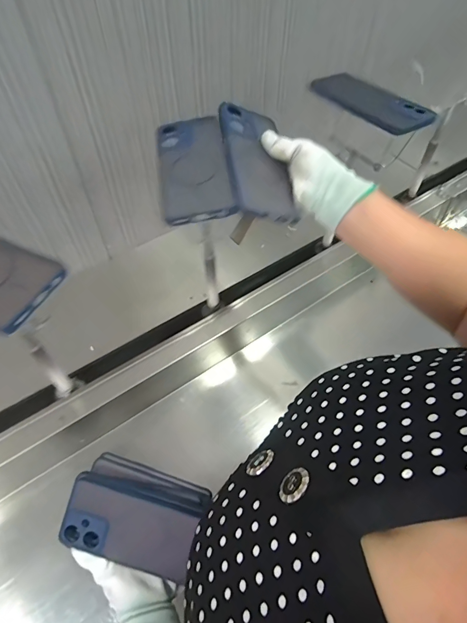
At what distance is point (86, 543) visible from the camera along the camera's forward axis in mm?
448

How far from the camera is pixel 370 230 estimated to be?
398 millimetres

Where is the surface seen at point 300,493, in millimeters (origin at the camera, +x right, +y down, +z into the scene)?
(43, 117, 244)

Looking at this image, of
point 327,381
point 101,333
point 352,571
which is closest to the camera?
point 352,571

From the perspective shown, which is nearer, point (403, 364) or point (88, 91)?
point (403, 364)

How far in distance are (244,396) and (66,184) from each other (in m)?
0.690

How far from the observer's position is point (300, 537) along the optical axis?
0.755 feet

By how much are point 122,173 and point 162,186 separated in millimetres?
250

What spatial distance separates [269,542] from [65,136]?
542 mm

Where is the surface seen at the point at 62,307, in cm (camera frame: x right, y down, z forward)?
(-30.2, -0.6, 67.1)

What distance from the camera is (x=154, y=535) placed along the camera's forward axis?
440mm

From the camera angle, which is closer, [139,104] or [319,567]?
[319,567]

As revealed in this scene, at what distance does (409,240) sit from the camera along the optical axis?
389 millimetres

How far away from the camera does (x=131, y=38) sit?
489 millimetres

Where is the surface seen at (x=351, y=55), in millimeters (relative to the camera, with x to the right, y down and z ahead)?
(230, -500, 739)

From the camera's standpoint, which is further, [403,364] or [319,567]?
[403,364]

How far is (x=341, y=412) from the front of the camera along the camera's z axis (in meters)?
0.279

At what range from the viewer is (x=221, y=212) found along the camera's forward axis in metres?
0.383

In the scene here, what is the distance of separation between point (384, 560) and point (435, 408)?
92 mm

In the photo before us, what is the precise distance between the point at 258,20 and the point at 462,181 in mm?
561

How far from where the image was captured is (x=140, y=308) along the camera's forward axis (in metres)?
0.759

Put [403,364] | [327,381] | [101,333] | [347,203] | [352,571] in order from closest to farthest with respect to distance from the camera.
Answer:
1. [352,571]
2. [403,364]
3. [327,381]
4. [347,203]
5. [101,333]

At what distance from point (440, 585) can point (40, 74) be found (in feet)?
1.956
